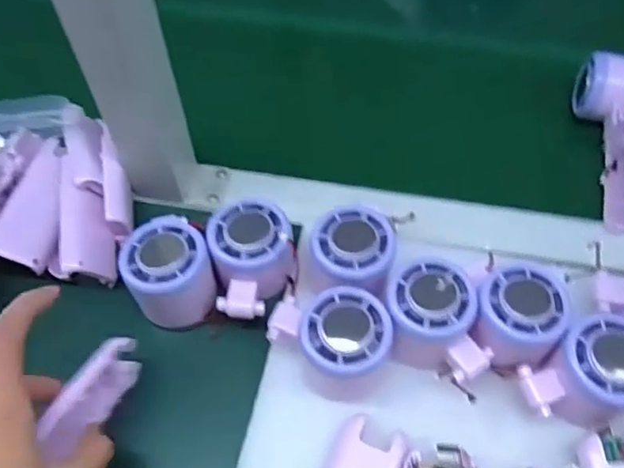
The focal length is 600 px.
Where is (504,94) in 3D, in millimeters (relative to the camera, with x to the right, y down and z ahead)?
(205, -148, 625)

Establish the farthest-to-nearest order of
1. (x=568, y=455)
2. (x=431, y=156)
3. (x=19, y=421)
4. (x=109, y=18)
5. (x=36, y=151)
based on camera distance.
(x=431, y=156), (x=36, y=151), (x=568, y=455), (x=109, y=18), (x=19, y=421)

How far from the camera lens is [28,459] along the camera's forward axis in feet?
0.961

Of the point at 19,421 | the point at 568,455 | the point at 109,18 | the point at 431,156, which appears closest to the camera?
the point at 19,421

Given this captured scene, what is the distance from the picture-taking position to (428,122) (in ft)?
2.126

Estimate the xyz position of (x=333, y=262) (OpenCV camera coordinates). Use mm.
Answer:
(14, 18, 379)

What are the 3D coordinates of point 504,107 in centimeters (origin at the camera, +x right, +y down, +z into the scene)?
(20.4, -13.5, 62.6)

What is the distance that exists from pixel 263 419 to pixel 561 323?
0.625ft

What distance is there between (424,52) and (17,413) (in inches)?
20.54

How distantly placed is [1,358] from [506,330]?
0.273 m

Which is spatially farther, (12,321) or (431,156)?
(431,156)

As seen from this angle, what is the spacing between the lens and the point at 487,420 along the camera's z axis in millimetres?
380

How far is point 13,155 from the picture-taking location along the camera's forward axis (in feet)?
1.448

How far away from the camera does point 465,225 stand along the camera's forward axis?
17.98 inches

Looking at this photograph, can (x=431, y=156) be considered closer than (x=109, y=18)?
No

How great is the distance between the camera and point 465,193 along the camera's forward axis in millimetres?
635

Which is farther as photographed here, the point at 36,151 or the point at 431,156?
the point at 431,156

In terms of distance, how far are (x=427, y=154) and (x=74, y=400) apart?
0.438 meters

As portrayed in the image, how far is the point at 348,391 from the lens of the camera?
38.2 centimetres

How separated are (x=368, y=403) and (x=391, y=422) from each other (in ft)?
0.061

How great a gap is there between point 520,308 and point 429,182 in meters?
0.300

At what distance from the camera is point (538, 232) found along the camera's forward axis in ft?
1.482

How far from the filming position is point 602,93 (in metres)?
0.488
